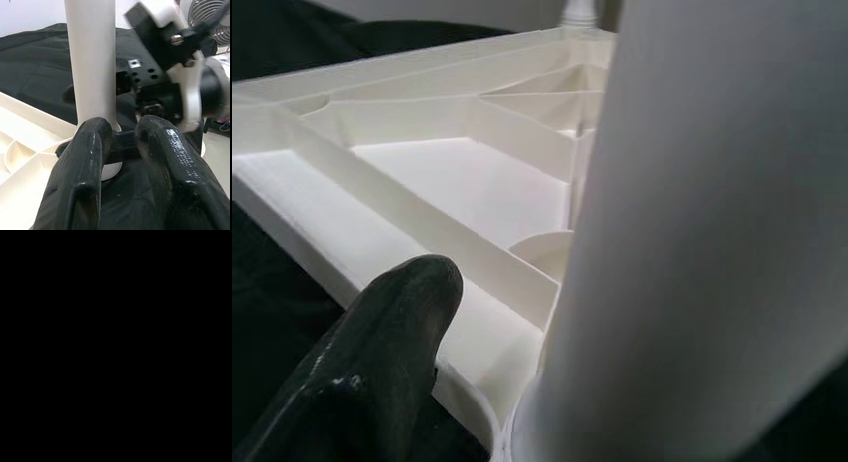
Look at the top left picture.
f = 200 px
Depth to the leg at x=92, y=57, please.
0.137m
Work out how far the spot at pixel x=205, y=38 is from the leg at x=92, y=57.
0.078m
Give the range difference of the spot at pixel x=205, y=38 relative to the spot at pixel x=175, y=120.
-0.027m
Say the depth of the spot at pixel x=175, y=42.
0.125m
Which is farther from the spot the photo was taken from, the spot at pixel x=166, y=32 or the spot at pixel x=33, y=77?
the spot at pixel x=33, y=77
